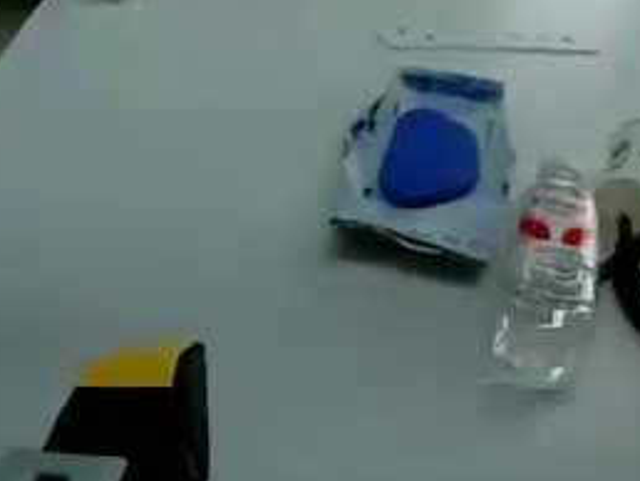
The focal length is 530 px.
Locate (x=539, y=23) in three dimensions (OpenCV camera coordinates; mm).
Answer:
(292, -293, 622)

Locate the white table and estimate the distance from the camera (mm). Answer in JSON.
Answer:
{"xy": [214, 162], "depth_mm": 399}

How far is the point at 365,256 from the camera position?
341mm

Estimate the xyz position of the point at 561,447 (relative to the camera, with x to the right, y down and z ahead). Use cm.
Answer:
(11.8, 11.7, 24.6)

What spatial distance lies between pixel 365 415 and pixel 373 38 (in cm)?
42.9

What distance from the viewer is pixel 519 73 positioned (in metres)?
0.517

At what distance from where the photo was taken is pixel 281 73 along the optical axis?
0.492 meters

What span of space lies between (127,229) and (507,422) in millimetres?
264

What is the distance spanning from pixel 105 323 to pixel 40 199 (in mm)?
127

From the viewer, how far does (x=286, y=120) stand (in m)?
0.438

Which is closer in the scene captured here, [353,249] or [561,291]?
[561,291]

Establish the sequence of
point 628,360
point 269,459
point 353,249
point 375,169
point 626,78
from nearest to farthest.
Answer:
point 269,459 < point 628,360 < point 353,249 < point 375,169 < point 626,78

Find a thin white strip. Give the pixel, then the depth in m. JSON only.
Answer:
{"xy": [487, 43], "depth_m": 0.565}

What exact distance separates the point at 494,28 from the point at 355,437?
54.3cm

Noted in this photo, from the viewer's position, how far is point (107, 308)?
0.304 meters

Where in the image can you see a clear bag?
(422, 162)

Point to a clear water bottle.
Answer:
[551, 271]

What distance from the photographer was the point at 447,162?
1.264 ft

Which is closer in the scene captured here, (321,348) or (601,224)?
(321,348)

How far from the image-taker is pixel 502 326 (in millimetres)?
297

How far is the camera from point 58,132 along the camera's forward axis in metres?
0.414
